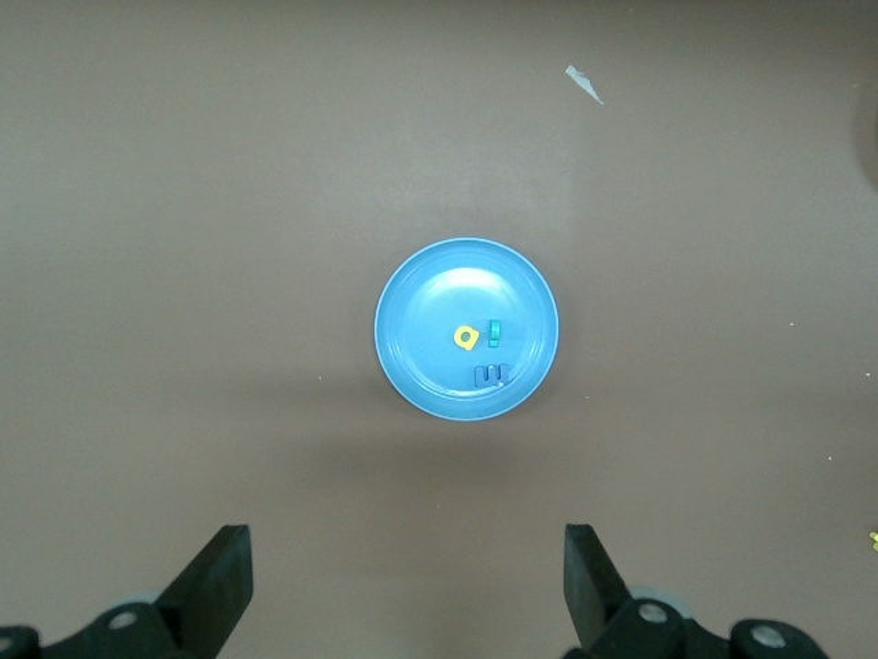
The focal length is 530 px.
How should I move — left/right, up/down — so the gripper aims at the blue plate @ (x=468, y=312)?
A: left by 3.7 centimeters, down by 5.0 centimeters B: right by 3.7 centimeters, up by 5.0 centimeters C: right by 3.7 centimeters, down by 5.0 centimeters D: left by 3.7 centimeters, up by 5.0 centimeters
Answer:
B
